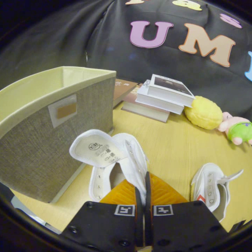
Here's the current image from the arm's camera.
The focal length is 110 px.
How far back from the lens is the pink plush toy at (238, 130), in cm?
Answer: 28.0 centimeters
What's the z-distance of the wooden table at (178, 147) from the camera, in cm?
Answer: 29.5 centimeters
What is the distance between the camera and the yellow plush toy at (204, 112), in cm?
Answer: 33.9 centimeters
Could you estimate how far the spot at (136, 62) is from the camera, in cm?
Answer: 75.1 centimeters
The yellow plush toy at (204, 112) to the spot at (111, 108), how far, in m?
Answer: 0.320 meters
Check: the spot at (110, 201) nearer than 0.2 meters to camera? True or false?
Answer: True
